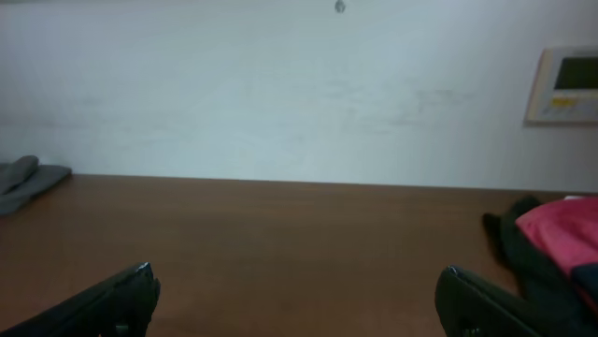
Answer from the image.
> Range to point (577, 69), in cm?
50.2
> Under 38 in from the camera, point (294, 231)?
yes
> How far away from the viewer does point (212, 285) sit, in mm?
378
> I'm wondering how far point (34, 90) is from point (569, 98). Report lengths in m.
1.071
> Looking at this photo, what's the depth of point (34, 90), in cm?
67.1
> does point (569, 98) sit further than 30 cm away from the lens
yes
